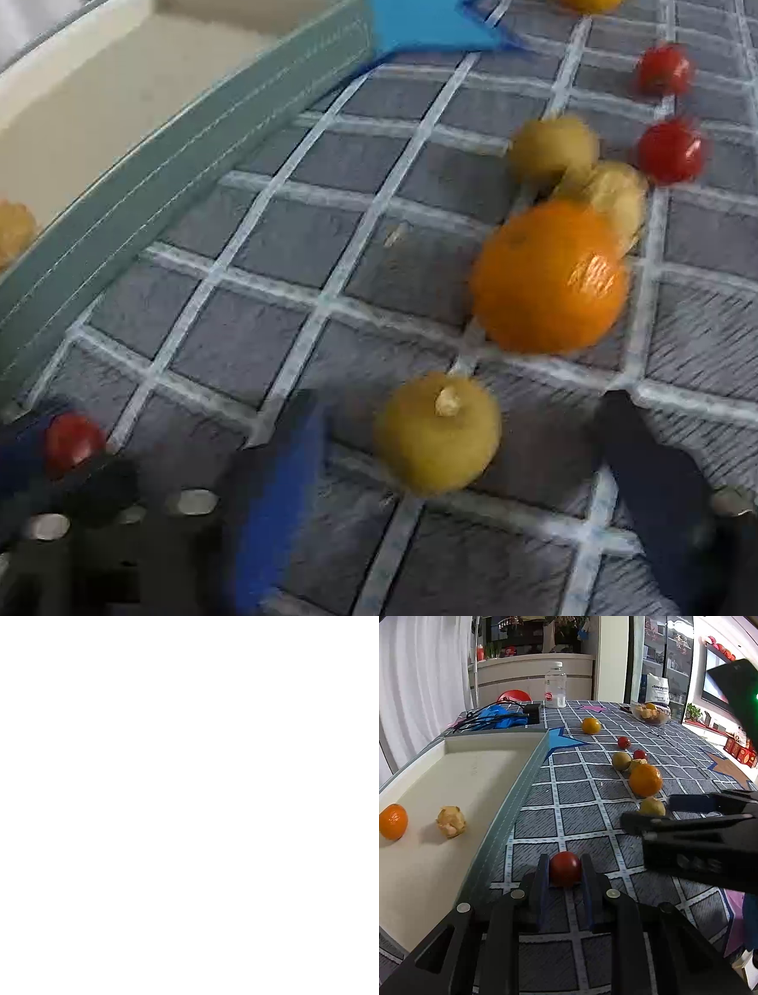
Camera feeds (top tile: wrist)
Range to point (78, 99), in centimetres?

Looks like 25.3 centimetres.

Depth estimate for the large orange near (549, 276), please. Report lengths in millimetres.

It's about 109 millimetres away.

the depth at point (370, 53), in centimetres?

About 21.4 centimetres.

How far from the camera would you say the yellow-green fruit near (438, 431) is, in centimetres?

It's 10.1 centimetres away.

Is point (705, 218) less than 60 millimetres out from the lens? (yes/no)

No

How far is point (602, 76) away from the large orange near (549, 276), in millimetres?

130 millimetres

